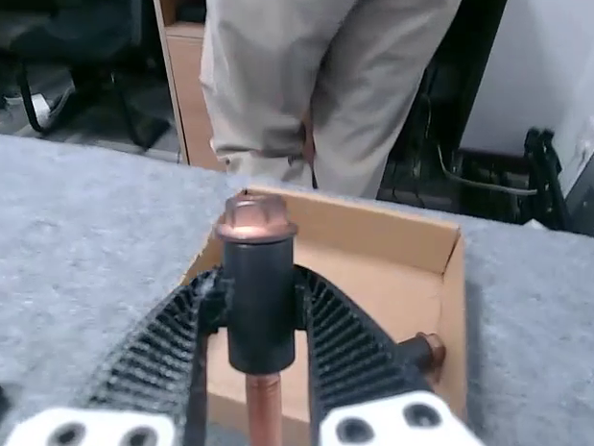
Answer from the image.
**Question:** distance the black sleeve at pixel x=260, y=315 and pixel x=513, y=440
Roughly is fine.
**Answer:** around 0.18 metres

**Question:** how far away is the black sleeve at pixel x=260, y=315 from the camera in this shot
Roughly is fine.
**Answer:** around 0.12 metres

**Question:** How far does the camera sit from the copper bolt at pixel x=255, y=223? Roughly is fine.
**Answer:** around 0.12 metres

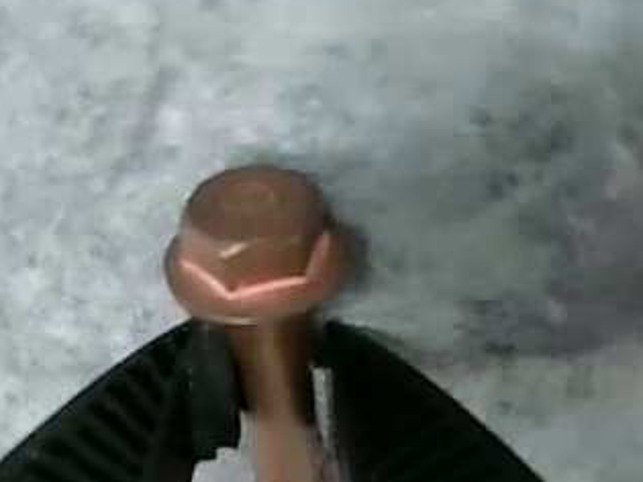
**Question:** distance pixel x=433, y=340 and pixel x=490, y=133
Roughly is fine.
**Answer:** around 0.03 metres

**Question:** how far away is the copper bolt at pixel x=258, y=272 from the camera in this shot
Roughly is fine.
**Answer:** around 0.10 metres

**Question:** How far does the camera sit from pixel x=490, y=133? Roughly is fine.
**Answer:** around 0.10 metres

